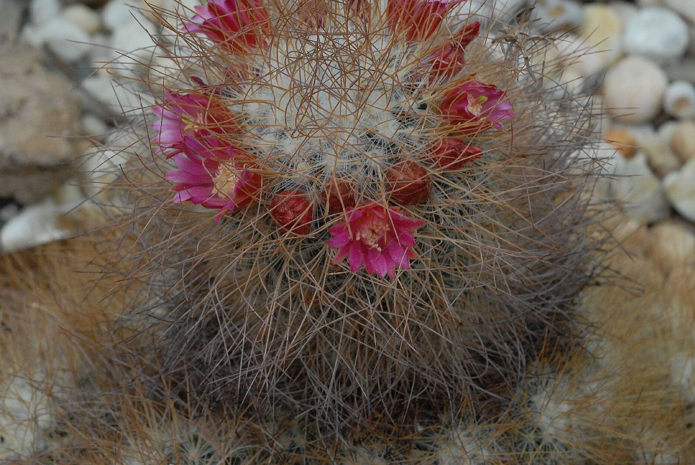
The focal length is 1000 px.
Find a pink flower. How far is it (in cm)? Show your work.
Pixel: (375, 239)
Edges: (330, 239), (414, 239)
Size in the image = 414 - 330 = 84 px
Real size ≈ 1.7 cm
Distance = focal length × real size / size in the image = 1000 × 1.7 / 84 = 20.2 cm
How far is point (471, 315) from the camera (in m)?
0.23
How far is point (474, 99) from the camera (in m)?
0.21
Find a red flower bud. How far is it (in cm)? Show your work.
Pixel: (453, 52)
Edges: (430, 80), (478, 21)
Size in the image = √((478 - 430)² + (80 - 21)²) = 76 px
Real size ≈ 1.7 cm
Distance = focal length × real size / size in the image = 1000 × 1.7 / 76 = 22.4 cm
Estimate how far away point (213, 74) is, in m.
0.23
